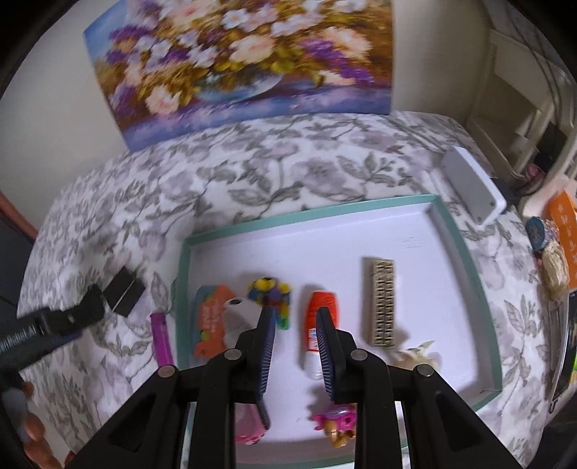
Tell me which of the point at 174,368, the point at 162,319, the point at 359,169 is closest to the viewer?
the point at 174,368

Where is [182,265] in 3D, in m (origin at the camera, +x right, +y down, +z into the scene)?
(-0.111, 0.011, 0.205)

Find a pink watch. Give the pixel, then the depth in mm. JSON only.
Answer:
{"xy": [249, 428], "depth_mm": 151}

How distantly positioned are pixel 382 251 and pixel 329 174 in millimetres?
122

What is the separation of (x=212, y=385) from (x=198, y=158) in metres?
0.357

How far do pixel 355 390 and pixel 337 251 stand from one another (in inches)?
6.45

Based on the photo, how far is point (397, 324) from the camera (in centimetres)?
18.0

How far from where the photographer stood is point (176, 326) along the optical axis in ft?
0.571

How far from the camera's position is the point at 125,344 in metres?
0.198

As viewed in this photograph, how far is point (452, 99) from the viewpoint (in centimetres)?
31.4

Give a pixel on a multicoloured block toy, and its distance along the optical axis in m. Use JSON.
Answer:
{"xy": [271, 292], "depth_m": 0.173}

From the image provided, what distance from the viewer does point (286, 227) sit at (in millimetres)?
225

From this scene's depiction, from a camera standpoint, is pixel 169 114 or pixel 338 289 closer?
pixel 338 289

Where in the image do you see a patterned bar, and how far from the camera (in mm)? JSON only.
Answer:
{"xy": [382, 301], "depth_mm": 179}

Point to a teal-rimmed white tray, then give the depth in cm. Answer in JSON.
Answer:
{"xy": [453, 231], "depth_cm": 19.3}

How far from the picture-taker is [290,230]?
0.229 meters

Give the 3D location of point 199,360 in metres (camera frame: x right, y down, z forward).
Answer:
(-0.088, 0.101, 0.181)

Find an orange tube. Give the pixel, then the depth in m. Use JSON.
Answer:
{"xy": [324, 300], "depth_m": 0.181}

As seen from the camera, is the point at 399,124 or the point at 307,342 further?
the point at 399,124

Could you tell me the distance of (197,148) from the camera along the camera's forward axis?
1.113ft

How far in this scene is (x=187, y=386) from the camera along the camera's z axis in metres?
0.063

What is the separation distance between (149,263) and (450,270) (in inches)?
14.15

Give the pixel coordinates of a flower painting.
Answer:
(245, 61)
